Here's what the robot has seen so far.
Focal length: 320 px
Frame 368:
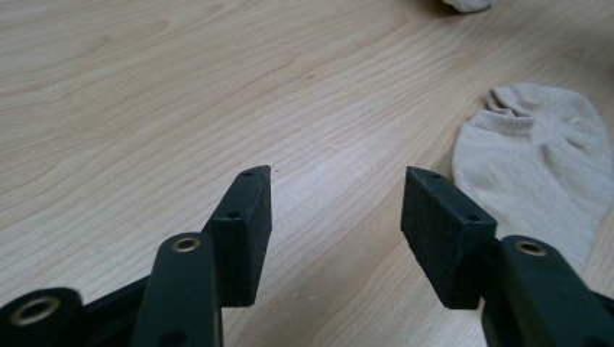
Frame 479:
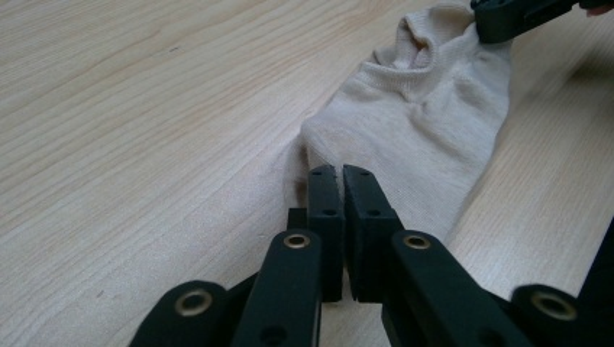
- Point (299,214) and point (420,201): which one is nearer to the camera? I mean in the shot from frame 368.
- point (420,201)
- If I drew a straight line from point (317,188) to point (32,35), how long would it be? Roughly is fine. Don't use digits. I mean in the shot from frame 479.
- two hundred seventeen millimetres
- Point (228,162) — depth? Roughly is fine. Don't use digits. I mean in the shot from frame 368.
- one hundred sixty-nine millimetres
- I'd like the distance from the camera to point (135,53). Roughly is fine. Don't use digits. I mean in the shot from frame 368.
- two hundred fourteen millimetres
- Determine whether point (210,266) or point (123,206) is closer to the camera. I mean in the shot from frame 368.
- point (210,266)
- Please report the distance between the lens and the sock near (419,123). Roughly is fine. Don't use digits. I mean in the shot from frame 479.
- one hundred sixty-eight millimetres
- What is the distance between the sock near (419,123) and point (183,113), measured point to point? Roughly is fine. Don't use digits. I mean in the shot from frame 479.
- one hundred twenty-nine millimetres
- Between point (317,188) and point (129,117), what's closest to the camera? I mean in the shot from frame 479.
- point (317,188)
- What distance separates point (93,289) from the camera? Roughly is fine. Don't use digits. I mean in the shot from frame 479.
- one hundred twenty-six millimetres
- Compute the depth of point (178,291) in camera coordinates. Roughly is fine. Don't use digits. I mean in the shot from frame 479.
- sixty-one millimetres
